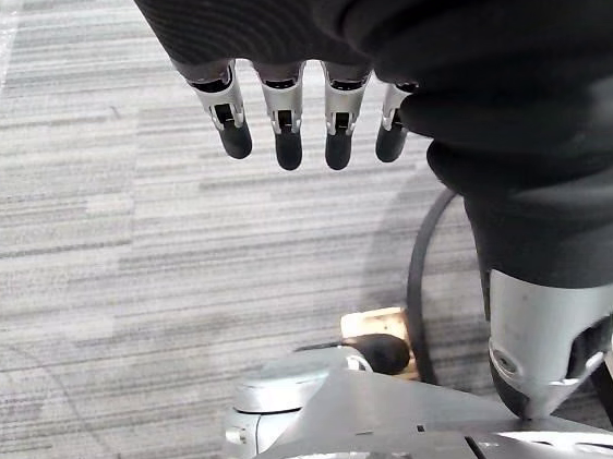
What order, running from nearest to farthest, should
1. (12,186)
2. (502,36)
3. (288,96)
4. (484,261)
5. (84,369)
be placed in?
(502,36) → (484,261) → (288,96) → (84,369) → (12,186)

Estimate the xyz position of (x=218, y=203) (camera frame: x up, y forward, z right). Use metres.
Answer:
(0.047, 0.614, -0.159)

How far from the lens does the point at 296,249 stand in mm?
574

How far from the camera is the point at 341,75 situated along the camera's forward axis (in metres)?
0.14

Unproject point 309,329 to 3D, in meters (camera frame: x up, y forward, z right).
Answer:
(-0.161, 0.521, 0.005)

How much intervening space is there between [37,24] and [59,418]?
853 mm

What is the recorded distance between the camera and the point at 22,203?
62.8 centimetres

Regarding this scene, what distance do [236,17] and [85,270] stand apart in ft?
2.05

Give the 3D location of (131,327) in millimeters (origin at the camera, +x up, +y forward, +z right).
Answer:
(-158, 538, -280)

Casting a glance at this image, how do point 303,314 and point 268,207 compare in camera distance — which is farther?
point 268,207

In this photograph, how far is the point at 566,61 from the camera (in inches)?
1.72

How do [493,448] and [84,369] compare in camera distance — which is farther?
[84,369]

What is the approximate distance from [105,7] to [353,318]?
2.982 feet

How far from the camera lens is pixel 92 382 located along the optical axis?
1.679 ft

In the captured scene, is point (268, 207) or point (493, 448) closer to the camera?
point (493, 448)

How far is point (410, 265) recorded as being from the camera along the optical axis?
1.804 feet

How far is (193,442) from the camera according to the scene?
1.551ft

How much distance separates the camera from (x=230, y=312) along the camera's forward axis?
1.769ft

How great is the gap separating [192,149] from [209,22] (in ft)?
2.03

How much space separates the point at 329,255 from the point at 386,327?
15.1cm

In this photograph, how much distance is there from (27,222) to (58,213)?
0.05 metres

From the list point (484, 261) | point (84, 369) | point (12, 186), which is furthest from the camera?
point (12, 186)

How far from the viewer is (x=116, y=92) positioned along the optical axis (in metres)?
0.72
